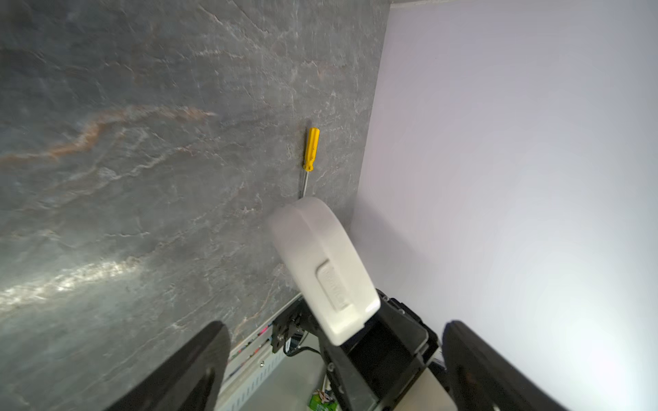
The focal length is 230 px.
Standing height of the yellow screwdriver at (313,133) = 0.019m.
